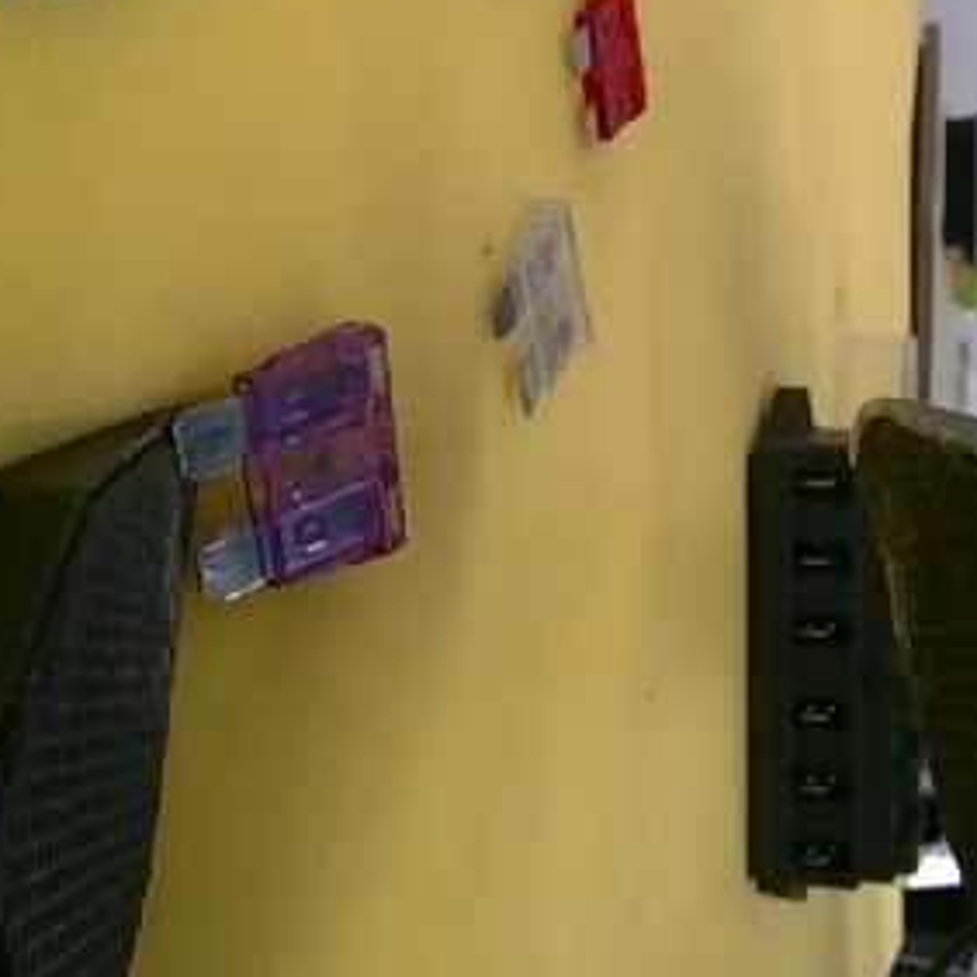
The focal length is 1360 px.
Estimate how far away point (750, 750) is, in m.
0.273
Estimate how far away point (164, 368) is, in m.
0.092
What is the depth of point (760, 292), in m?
0.286
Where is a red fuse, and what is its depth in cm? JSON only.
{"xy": [604, 46], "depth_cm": 17.1}
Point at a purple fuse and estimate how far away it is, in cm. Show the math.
Position in the image: (310, 431)
Endpoints: (275, 357), (313, 572)
Span in pixels = sqrt((313 - 275)**2 + (572 - 357)**2) = 218 px
Actual span ~ 1.6 cm
Distance from the camera = focal length * actual span / span in pixels = 1360 * 1.6 / 218 = 10.0 cm
